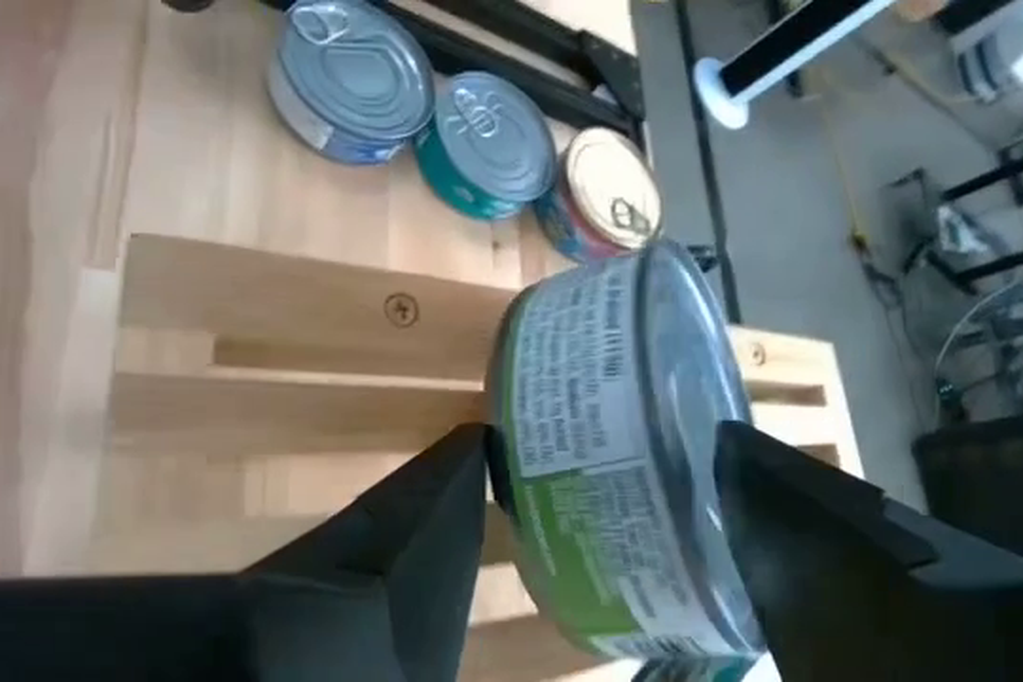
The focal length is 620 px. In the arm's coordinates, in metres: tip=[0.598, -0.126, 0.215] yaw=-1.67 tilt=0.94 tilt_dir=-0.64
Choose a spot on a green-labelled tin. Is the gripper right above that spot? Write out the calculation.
Green-labelled tin: at (616, 455)
Going straight down, the gripper lands at: (612, 447)
Offset right in the image ~ -0.010 m
Offset up in the image ~ -0.005 m
Image right, in the arm's axes = (cos(yaw), sin(yaw)) = (cos(-1.67), sin(-1.67)) = (-0.099, -0.995)
Image up, in the arm's axes = (-sin(yaw), cos(yaw)) = (0.995, -0.099)
Move = offset right * image right + offset up * image up = -0.010 * (-0.099, -0.995) + (-0.005) * (0.995, -0.099) = (-0.004, 0.010) m
Goal = tip + move = (0.598, -0.126) + (-0.004, 0.010) = (0.594, -0.116) m
Distance to move = sqrt((-0.004)**2 + 0.010**2) = 0.011 m
Lined up (within 0.02 m)? 0.011 < 0.02, so yes
